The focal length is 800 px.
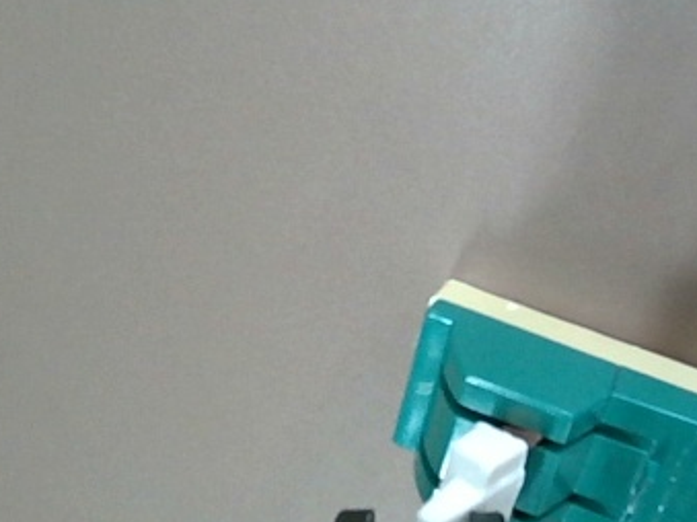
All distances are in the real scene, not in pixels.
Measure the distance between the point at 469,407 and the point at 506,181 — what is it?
62mm

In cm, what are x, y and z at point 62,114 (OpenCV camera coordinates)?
(-8.7, -4.5, 26.1)

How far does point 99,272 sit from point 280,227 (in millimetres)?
70

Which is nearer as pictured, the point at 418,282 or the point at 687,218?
the point at 687,218

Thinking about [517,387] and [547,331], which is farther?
[547,331]

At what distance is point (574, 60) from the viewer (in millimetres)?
194

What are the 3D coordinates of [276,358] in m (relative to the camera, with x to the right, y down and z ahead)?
(-0.022, 0.031, 0.256)

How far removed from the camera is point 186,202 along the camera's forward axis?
0.828 feet

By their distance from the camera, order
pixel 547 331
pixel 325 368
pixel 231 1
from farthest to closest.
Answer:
1. pixel 325 368
2. pixel 231 1
3. pixel 547 331

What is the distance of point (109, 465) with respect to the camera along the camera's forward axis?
29.9 centimetres

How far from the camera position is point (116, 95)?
0.25 meters

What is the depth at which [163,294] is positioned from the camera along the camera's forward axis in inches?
10.47

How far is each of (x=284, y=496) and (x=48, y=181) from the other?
0.13 metres

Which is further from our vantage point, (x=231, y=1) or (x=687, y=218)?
(x=231, y=1)

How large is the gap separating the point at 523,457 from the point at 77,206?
0.17 meters

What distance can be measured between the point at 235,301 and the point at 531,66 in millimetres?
117

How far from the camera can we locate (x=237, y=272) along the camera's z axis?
0.25 m

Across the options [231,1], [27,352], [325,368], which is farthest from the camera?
[27,352]

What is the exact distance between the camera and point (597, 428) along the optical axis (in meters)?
0.19

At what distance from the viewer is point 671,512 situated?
0.603 feet

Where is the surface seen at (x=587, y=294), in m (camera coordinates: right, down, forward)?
(0.065, 0.009, 0.209)

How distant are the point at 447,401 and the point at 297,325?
0.07 m

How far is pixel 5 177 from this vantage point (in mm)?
278
